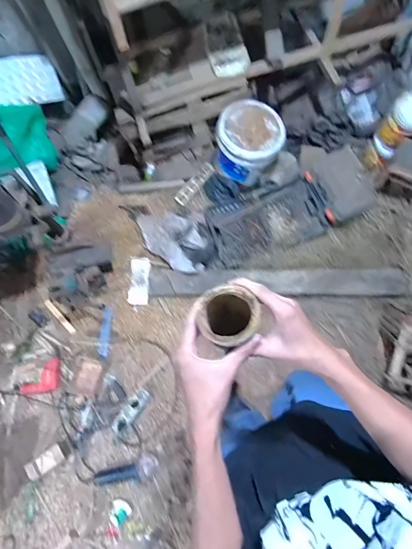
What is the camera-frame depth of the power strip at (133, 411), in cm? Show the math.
Edges: (147, 390), (115, 433)
True size across the line of sight: about 23.4 cm
Apparent size = sqrt((147 - 115)^2 + (433 - 390)^2) = 54 px
Focal length: about 320 px
Distance from the camera = focal length * true size / apparent size = 320 * 23.4 / 54 = 138.7 cm
